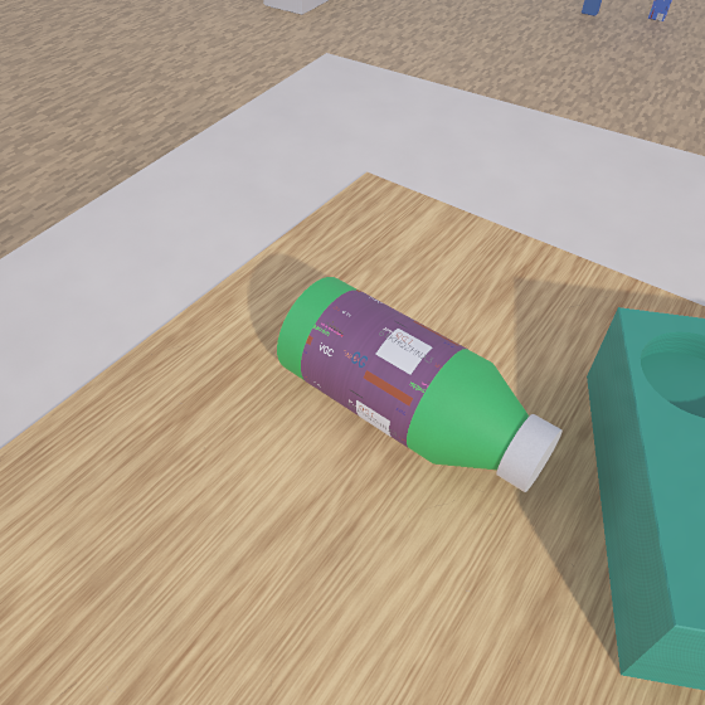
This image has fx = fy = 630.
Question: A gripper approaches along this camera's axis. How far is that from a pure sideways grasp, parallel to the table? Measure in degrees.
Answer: 47

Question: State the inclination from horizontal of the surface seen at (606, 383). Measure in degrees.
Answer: 90

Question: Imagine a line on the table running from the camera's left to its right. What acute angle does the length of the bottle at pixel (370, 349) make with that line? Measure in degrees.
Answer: 38

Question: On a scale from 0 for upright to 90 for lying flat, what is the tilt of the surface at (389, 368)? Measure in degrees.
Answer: 54

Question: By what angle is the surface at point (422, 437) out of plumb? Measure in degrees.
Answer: 10

